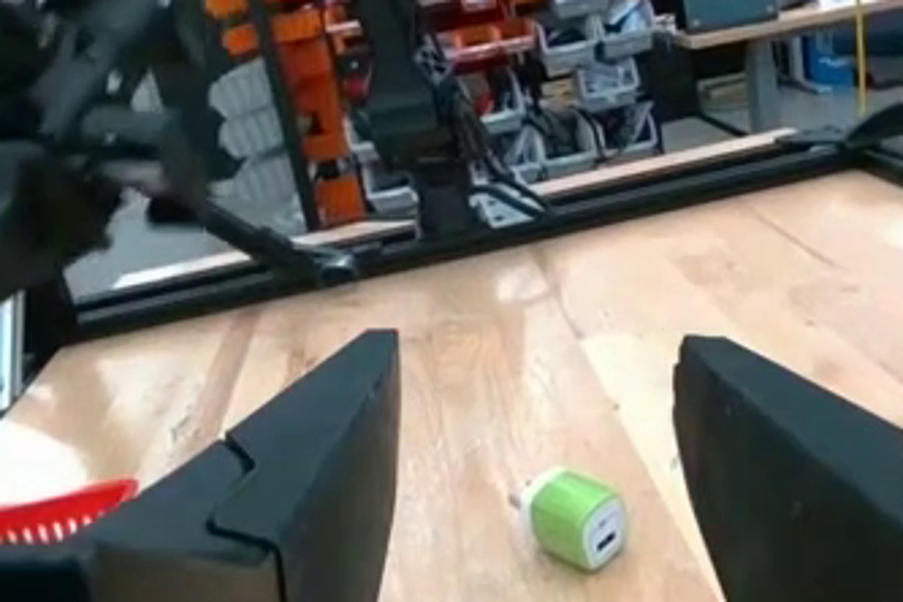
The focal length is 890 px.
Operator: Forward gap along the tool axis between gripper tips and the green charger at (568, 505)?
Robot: 7.9 in
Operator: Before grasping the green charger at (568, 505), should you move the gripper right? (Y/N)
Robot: Y
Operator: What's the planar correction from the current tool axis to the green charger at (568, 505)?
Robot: 1.5 in right, 7.1 in down
